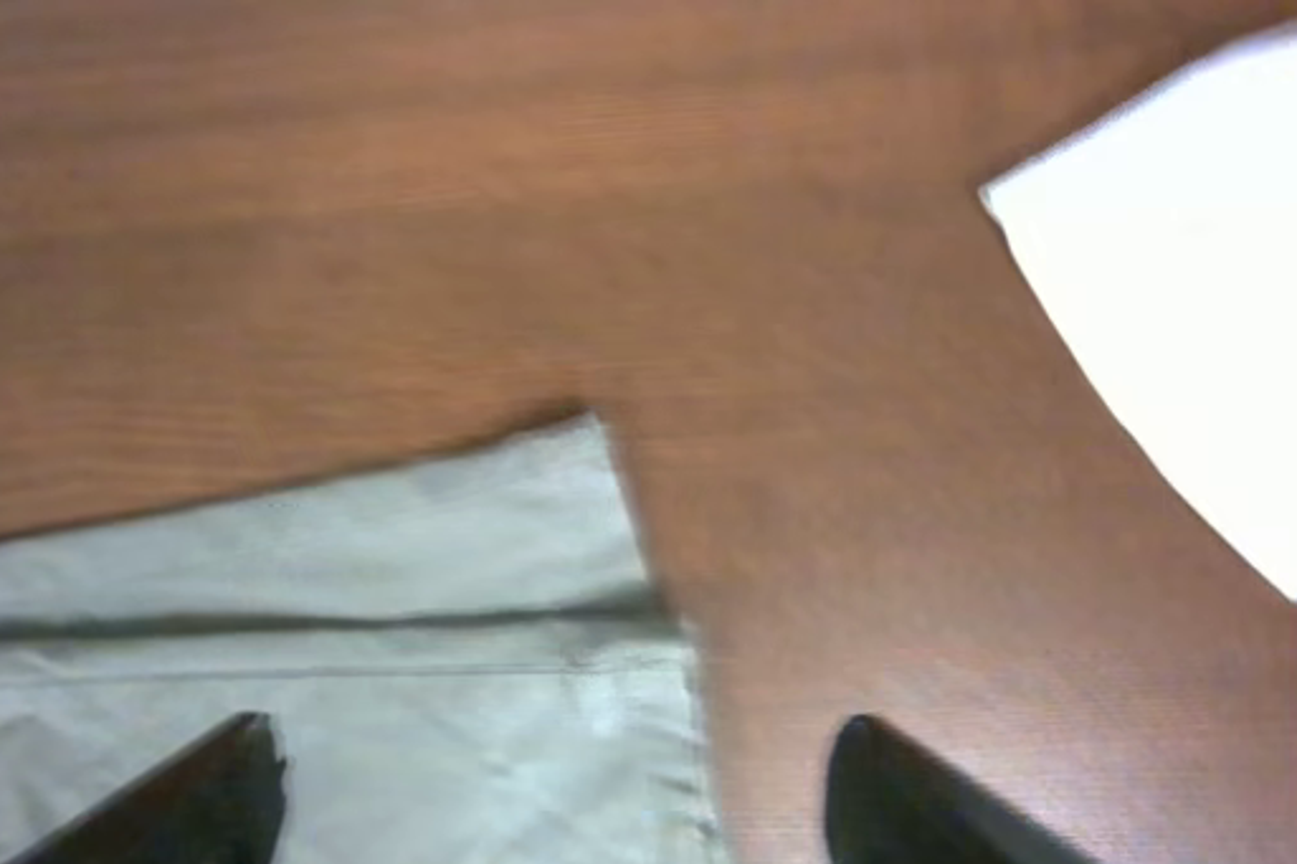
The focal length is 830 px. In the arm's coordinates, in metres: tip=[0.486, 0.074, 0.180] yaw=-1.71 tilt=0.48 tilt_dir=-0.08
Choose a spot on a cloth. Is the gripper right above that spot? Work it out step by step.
Cloth: at (411, 606)
Where the gripper would land: (573, 581)
Offset right in the image: about -0.056 m
Offset up in the image: about -0.009 m
Image right, in the arm's axes = (cos(yaw), sin(yaw)) = (cos(-1.71), sin(-1.71)) = (-0.139, -0.990)
Image up, in the arm's axes = (-sin(yaw), cos(yaw)) = (0.990, -0.139)
Move = offset right * image right + offset up * image up = -0.056 * (-0.139, -0.990) + (-0.009) * (0.990, -0.139) = (-0.001, 0.057) m
Goal = tip + move = (0.486, 0.074) + (-0.001, 0.057) = (0.485, 0.131) m
Length of the move = sqrt((-0.001)^2 + 0.057^2) = 0.057 m
Lined up (within 0.02 m)? 0.057 >= 0.02, so no
